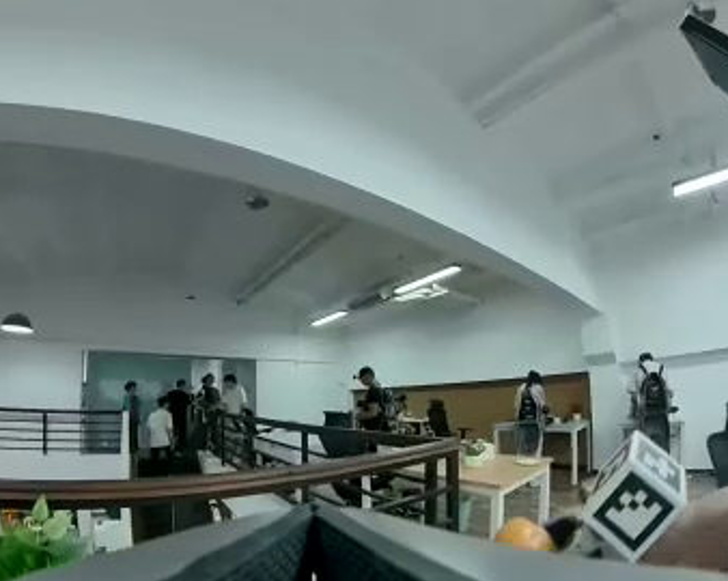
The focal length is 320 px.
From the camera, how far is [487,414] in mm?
4856

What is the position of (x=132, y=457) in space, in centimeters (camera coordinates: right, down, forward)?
(-393.5, 280.2, 419.3)

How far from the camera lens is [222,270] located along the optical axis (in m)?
5.141

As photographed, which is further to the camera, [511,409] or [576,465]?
[511,409]

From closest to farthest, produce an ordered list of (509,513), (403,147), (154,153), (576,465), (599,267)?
(154,153) → (403,147) → (509,513) → (576,465) → (599,267)

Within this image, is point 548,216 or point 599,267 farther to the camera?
point 599,267

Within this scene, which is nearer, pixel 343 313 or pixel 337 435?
pixel 337 435

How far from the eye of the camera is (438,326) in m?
5.852

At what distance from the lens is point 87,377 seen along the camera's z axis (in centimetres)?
435.2

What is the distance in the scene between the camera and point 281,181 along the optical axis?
1371 mm

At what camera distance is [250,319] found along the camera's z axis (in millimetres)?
6178

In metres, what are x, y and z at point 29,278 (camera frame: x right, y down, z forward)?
(-5.705, -0.465, 3.895)

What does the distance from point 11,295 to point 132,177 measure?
3778 mm

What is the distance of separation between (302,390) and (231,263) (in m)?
2.839

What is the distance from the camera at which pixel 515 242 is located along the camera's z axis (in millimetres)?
2469

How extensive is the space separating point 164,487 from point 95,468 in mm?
5717

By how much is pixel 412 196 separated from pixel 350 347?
17.929 feet

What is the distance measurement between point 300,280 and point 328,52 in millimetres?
4369

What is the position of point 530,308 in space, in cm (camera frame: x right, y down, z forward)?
(258.0, 22.6, 488.8)

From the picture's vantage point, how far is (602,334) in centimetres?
384.2

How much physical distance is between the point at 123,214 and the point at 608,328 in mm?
6223

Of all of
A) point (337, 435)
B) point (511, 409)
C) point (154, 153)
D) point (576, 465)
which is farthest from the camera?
point (511, 409)

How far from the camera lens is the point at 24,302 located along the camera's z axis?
3743 mm
